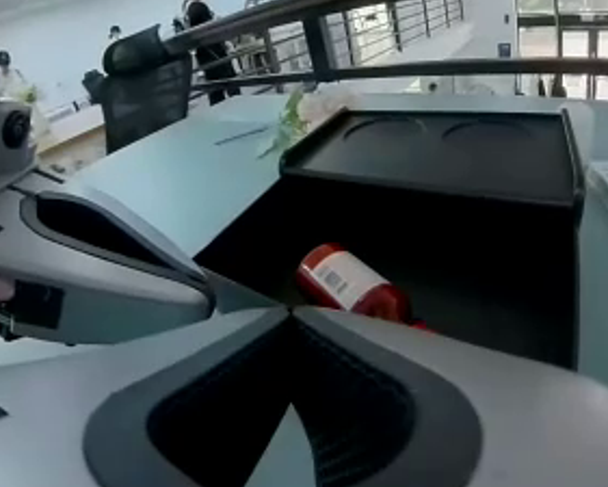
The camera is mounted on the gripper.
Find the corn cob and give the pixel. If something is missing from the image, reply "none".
none
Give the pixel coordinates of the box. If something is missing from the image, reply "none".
(455, 161)
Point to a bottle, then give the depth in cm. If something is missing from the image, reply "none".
(349, 282), 20.3 centimetres
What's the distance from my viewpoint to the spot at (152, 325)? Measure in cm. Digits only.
12.4
